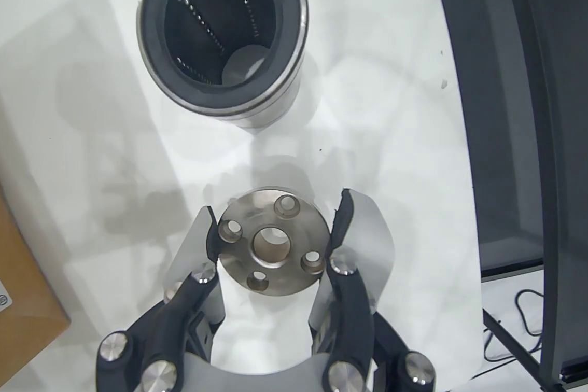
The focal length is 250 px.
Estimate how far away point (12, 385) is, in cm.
23.9
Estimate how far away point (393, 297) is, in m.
0.156
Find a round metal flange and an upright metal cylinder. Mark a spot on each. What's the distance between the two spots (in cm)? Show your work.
Round metal flange: pixel (268, 241), depth ≈ 11.6 cm
Upright metal cylinder: pixel (224, 33), depth ≈ 10.8 cm
Gap across the image ≈ 9.6 cm
Depth gap = 11.6 − 10.8 = 0.8 cm
Distance = √(gap across the image² + depth gap²) = √(9.6² + 0.8²) = 9.6 cm
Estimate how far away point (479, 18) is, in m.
0.564
